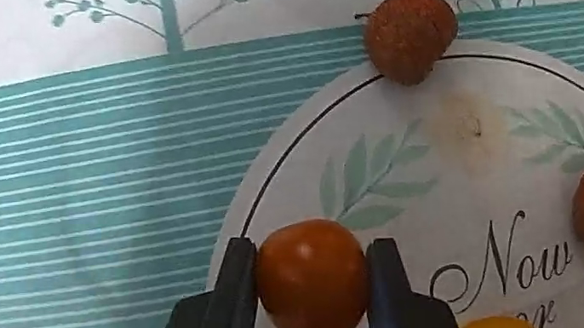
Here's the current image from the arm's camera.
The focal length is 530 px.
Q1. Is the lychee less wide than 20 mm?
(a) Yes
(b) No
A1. b

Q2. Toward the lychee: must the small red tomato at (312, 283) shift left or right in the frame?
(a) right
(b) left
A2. a

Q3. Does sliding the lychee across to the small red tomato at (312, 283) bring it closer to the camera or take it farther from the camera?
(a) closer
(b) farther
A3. a

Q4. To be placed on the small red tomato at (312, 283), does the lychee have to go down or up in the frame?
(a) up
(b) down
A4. b

